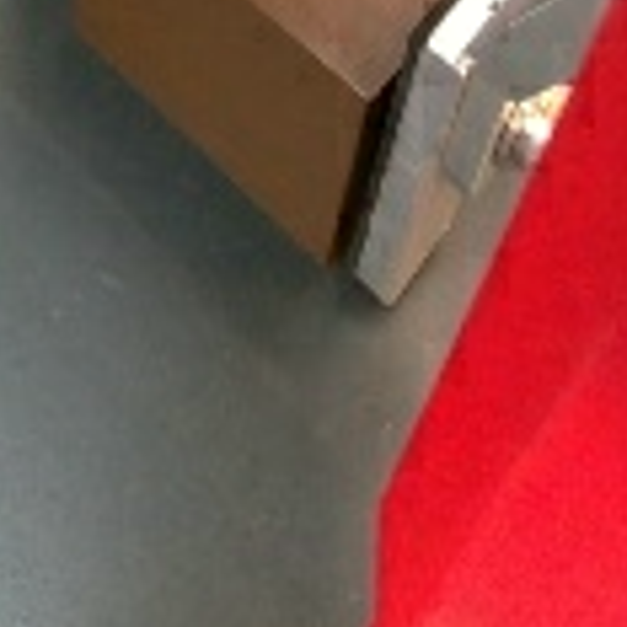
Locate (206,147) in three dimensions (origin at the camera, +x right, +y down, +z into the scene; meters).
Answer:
(-0.018, -0.021, 0.143)

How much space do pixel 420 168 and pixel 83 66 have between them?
6.4 centimetres

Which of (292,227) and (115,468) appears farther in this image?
(292,227)

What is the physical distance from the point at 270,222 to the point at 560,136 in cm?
10.0

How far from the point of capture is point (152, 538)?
114 millimetres

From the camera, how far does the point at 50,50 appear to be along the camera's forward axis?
0.15m

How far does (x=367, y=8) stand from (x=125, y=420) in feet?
0.19

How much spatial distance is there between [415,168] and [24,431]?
6.3cm

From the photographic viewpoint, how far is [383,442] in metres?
0.13

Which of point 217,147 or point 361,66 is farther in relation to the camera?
point 217,147

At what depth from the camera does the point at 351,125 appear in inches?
4.67

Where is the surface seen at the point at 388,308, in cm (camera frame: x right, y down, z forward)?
(1.1, -0.1, 13.8)

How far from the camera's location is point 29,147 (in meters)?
0.14

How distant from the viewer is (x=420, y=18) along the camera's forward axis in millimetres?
123

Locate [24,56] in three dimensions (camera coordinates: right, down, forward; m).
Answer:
(-0.053, -0.035, 0.146)

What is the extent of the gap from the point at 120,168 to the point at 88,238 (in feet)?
0.04

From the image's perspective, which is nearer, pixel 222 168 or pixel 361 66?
pixel 361 66

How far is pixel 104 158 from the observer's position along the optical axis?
0.14m

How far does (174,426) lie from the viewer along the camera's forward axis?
0.399 ft

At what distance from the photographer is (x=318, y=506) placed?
0.398ft

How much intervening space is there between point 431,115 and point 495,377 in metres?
0.08
